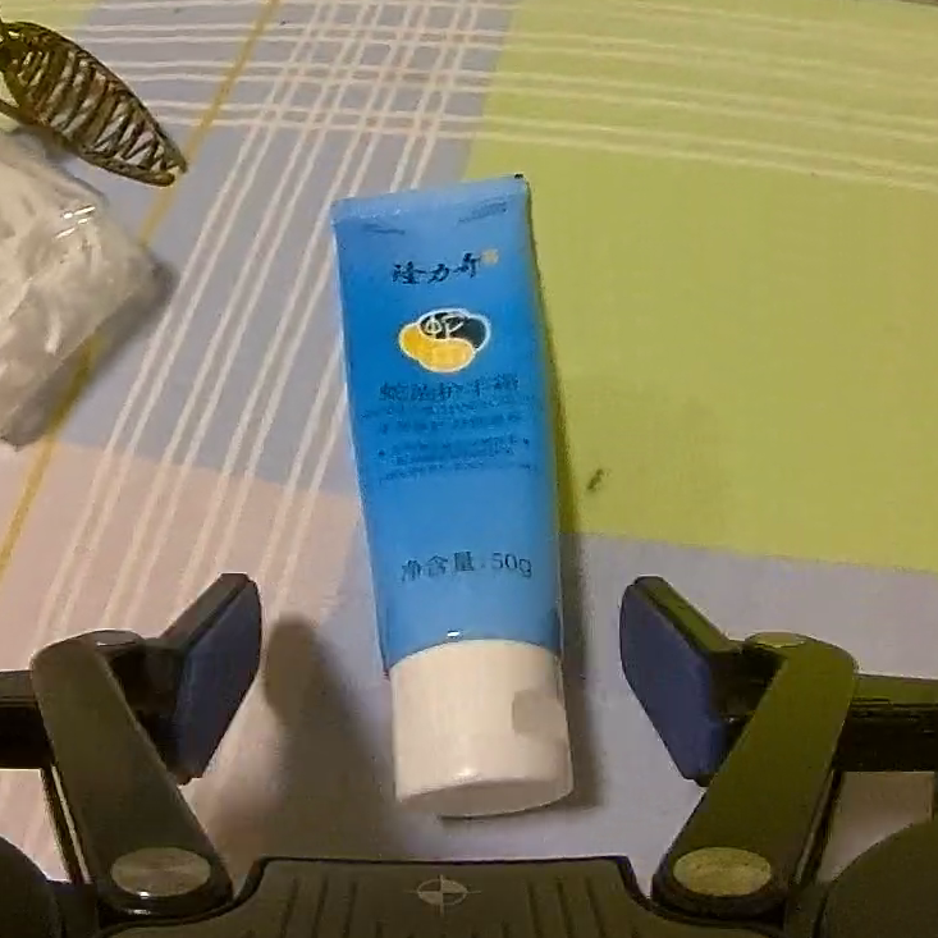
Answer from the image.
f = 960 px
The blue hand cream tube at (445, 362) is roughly 3 centimetres across.
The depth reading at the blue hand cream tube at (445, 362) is 19 centimetres.
